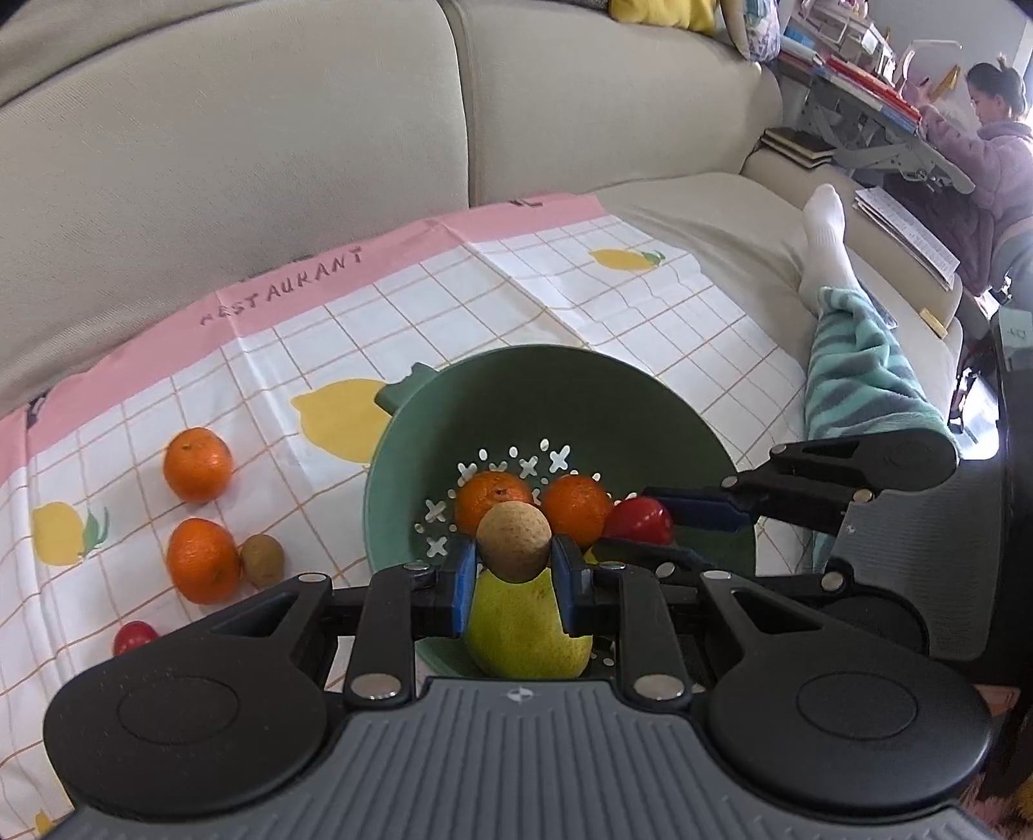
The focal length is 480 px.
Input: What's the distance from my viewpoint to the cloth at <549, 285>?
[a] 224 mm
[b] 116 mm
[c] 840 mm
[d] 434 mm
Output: d
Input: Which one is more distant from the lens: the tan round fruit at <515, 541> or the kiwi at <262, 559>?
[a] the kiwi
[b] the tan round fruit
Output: a
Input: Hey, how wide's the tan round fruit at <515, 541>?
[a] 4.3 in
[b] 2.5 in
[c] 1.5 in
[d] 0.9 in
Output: d
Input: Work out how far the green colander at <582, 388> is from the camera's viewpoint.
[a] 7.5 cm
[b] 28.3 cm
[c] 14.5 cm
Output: b
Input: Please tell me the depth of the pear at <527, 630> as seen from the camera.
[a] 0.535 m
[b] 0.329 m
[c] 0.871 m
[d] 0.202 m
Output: d
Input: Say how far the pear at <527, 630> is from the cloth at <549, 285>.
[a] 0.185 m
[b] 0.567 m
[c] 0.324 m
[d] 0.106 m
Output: c
